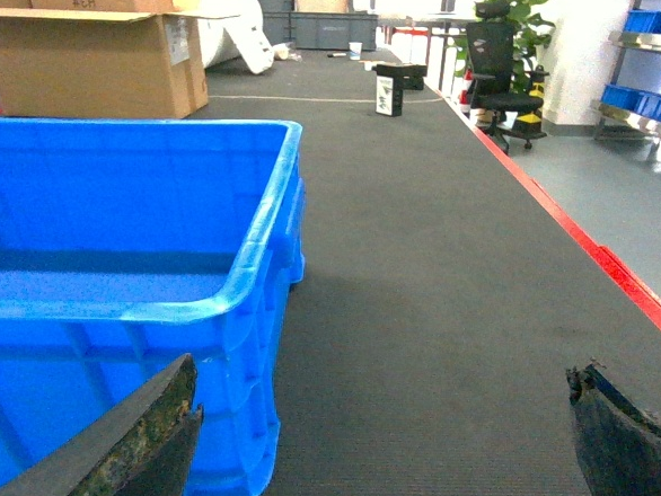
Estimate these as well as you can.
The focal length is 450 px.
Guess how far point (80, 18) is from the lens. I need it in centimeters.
About 101.5 cm.
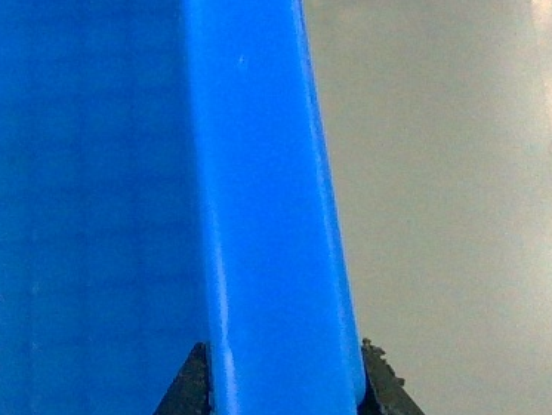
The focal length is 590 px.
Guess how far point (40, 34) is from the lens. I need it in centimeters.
About 25.3 cm.
